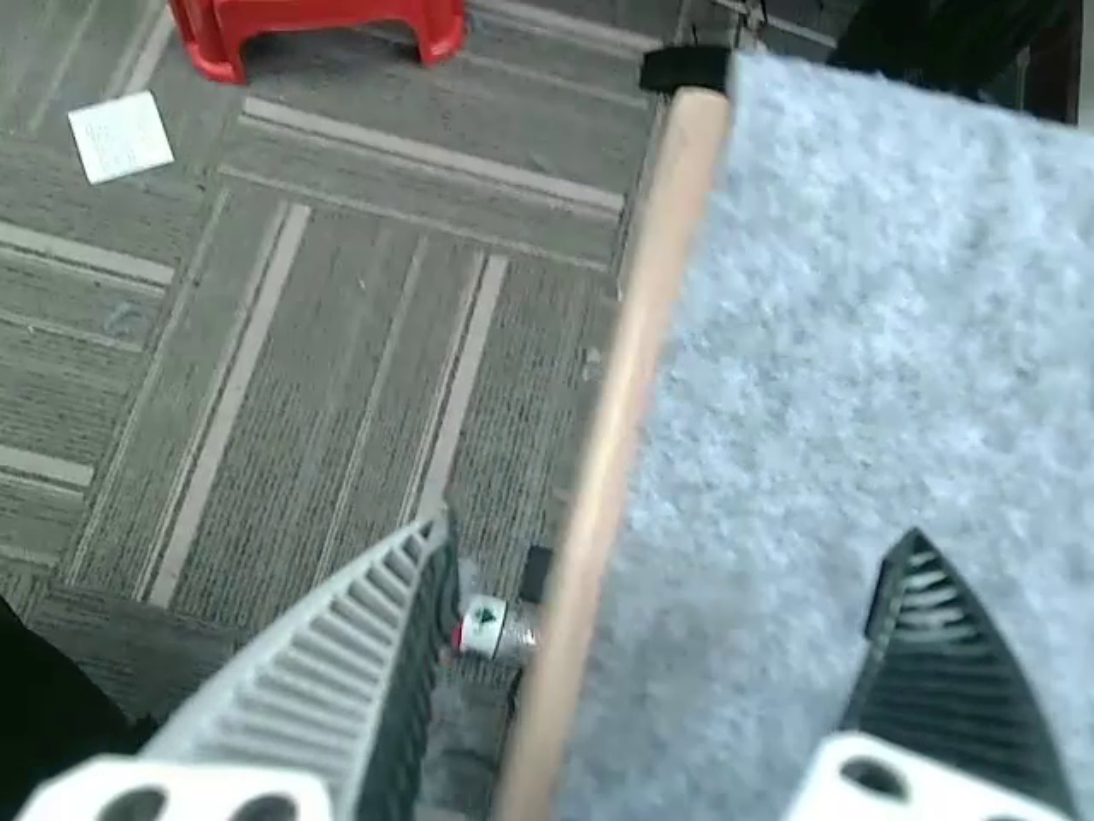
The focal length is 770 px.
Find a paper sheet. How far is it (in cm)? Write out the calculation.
Location: (120, 137)
Endpoints: (78, 149), (163, 125)
Span in the image = √((163 − 78)² + (149 − 125)²) = 88 px
Real span ≈ 10.5 cm
Depth = focal length × real span ÷ span in the image = 770 × 10.5 ÷ 88 = 91.9 cm
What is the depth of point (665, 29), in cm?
103.3
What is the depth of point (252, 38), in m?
0.98
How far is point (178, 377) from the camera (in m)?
0.88
